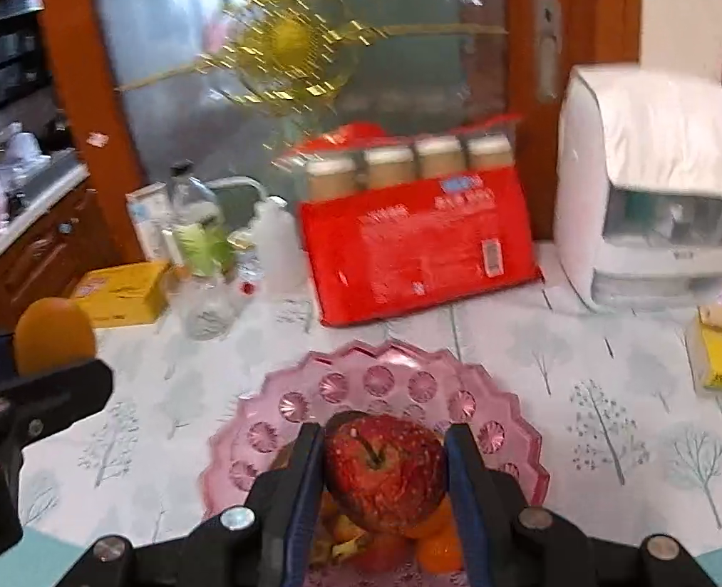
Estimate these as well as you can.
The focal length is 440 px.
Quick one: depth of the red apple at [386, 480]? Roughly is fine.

4 inches

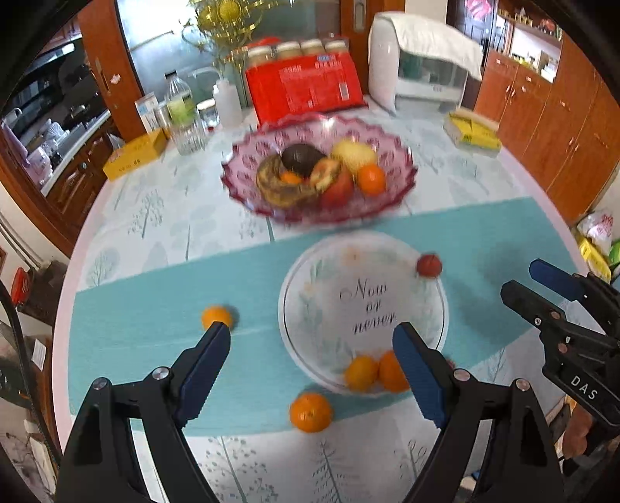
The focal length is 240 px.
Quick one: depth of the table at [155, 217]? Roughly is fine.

14 inches

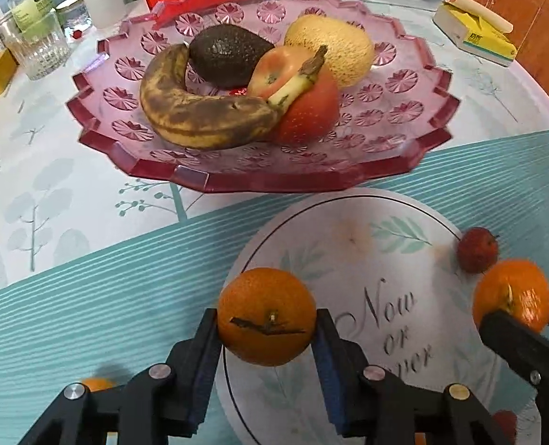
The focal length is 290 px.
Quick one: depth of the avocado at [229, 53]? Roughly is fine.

8 inches

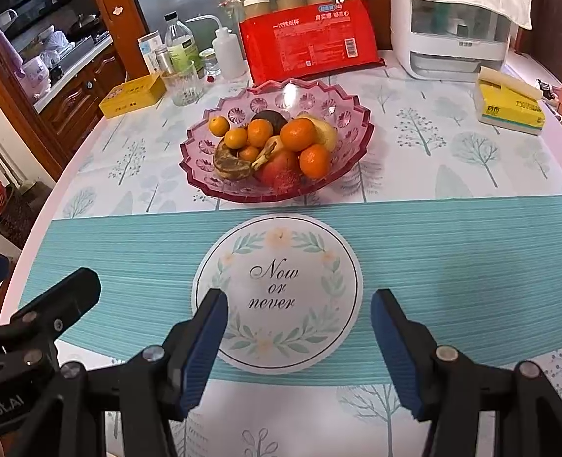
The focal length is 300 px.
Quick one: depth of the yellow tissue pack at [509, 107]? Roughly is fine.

15 inches

